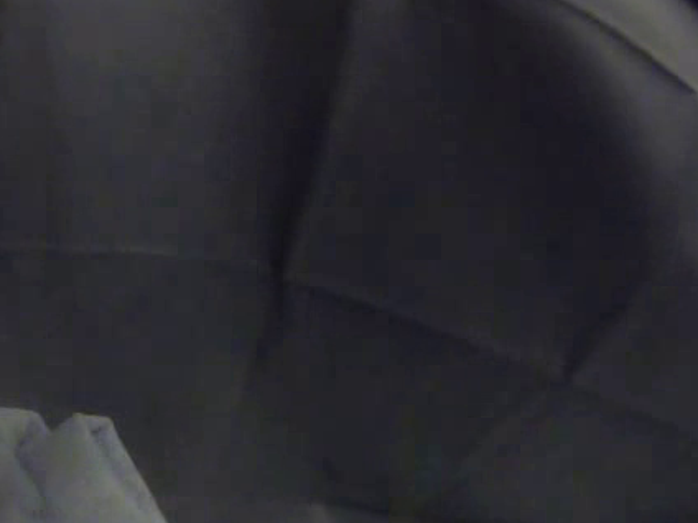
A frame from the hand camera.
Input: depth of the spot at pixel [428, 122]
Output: 0.406 m
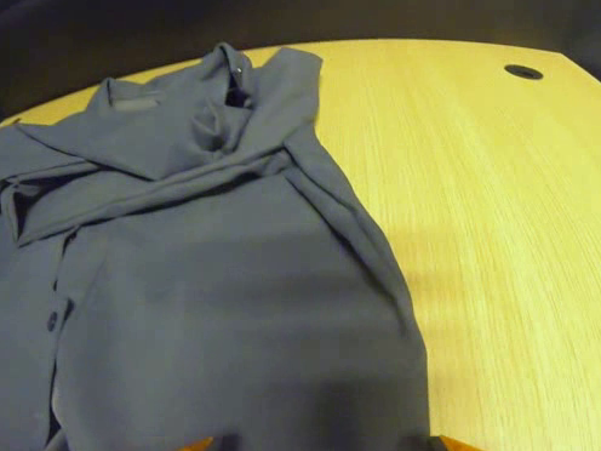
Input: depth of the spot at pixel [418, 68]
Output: 0.455 m
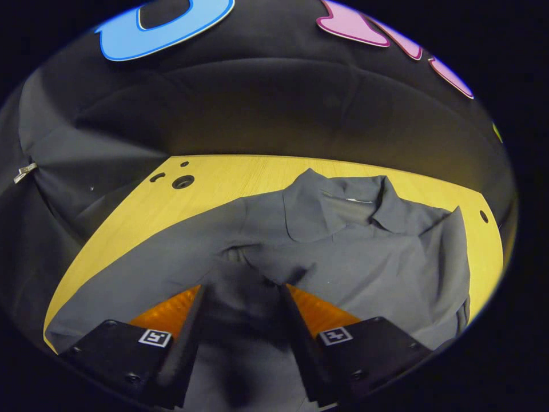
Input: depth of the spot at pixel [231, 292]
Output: 0.179 m
